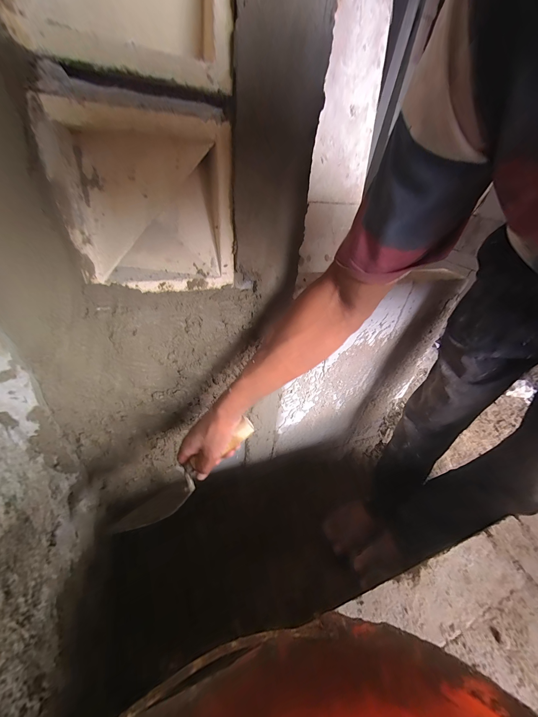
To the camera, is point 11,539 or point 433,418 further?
point 433,418

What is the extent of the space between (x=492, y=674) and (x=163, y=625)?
24.03 inches

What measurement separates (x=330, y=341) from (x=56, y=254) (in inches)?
13.81

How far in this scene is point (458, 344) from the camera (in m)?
0.50

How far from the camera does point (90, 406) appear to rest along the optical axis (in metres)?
0.42

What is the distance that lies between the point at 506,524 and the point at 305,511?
1.616 feet

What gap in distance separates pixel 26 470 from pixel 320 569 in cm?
68.4

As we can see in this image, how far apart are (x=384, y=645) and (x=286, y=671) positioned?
0.271 ft

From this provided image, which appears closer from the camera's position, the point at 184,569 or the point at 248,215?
the point at 248,215

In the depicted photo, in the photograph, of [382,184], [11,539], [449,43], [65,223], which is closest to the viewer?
[449,43]

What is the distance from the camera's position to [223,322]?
42.0 cm

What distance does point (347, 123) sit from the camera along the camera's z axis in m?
0.59

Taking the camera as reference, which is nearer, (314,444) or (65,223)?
(65,223)

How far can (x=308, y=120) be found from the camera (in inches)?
11.85

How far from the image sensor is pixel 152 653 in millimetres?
529

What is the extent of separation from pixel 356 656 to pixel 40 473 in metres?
0.48

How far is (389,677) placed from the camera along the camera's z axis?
20.4 cm

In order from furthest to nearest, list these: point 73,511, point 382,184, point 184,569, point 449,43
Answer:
point 184,569 → point 73,511 → point 382,184 → point 449,43

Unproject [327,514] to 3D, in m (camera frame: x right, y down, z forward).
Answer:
(0.177, 0.473, 0.772)

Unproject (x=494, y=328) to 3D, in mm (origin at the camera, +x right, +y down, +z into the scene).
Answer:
(402, -54, 454)

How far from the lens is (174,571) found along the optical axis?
0.66 m

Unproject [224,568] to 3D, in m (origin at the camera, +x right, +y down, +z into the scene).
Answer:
(-0.117, 0.558, 0.675)

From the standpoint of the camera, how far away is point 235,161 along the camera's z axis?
0.981ft
